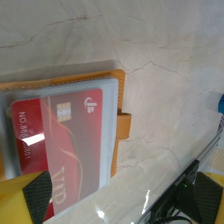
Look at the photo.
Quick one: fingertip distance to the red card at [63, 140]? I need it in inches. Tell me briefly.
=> The gap is 1.8 inches.
